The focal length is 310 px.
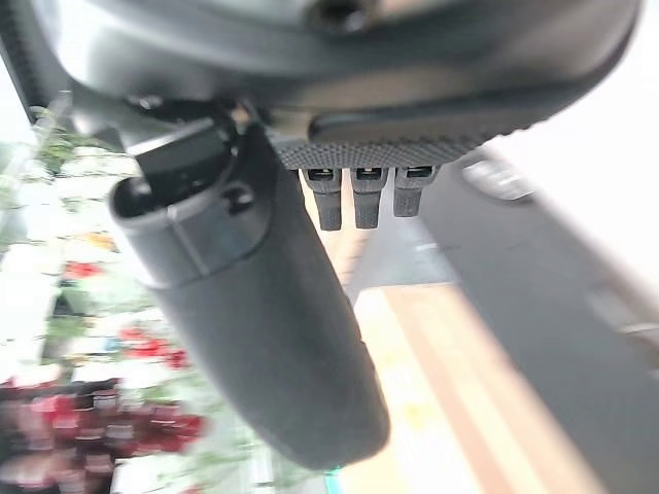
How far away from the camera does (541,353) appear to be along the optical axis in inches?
16.79

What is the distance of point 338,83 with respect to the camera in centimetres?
4.7

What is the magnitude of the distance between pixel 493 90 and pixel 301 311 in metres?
0.053

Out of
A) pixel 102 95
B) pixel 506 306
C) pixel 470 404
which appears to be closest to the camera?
pixel 102 95

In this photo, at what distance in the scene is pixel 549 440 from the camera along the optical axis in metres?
0.345

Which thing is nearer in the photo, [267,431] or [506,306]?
[267,431]

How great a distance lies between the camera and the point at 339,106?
5.0cm

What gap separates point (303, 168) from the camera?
106 millimetres

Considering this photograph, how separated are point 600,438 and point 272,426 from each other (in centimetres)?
46.4

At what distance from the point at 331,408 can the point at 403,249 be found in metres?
0.512

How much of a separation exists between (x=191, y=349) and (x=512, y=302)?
52.7cm

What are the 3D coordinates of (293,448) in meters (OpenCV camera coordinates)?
(-0.009, 0.051, 0.083)

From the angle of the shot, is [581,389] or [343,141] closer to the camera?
[343,141]

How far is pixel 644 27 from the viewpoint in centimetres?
54.0

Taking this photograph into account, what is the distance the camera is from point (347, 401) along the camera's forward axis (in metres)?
0.083

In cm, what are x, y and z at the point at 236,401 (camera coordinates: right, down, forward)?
(-2.2, 3.5, 7.4)

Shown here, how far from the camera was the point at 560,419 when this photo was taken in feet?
1.197

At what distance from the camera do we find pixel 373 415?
92mm

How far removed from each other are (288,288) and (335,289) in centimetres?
1.7

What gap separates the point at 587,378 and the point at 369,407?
47.8cm

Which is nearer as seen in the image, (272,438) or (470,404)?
(272,438)

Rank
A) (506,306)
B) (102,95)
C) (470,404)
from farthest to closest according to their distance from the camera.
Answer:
1. (506,306)
2. (470,404)
3. (102,95)

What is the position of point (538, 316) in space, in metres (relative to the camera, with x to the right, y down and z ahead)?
(0.319, 0.093, 0.473)
